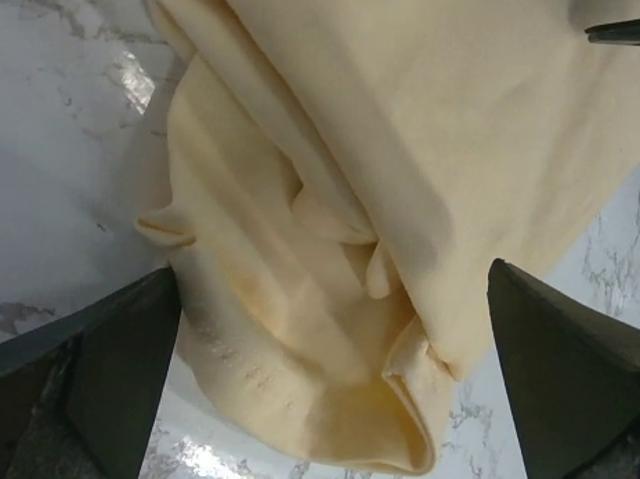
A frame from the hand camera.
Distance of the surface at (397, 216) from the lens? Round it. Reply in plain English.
That's 6 in.
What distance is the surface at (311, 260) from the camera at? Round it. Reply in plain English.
Roughly 7 in.
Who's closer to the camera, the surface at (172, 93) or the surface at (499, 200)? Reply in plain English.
The surface at (172, 93), it seems.
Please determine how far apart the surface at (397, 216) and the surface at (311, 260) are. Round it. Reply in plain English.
About 2 in apart.
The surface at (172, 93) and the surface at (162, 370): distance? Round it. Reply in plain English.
The distance is about 3 in.
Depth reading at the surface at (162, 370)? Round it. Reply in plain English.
6 in or so.
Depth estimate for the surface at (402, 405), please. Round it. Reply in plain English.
Depth: 8 in.
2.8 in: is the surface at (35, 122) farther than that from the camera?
yes
